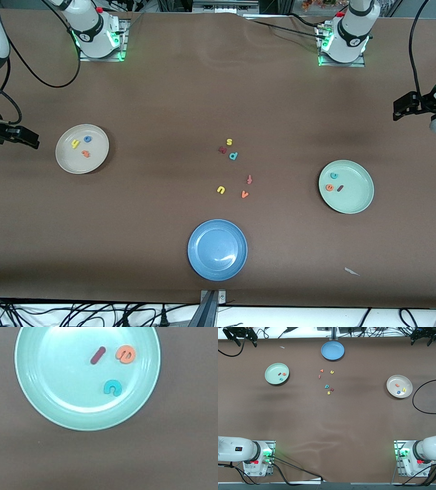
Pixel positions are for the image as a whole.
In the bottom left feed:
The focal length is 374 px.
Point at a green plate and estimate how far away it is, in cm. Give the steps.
Position in the image: (40, 393)
Endpoints: (14, 357), (160, 357)
Size in the image = 160 - 14 = 146 px
Actual size ≈ 19.9 cm
Depth = focal length × actual size / size in the image = 374 × 19.9 / 146 = 51.0 cm
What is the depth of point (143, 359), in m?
0.521
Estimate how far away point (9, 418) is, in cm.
54.4
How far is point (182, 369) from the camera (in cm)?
53.5
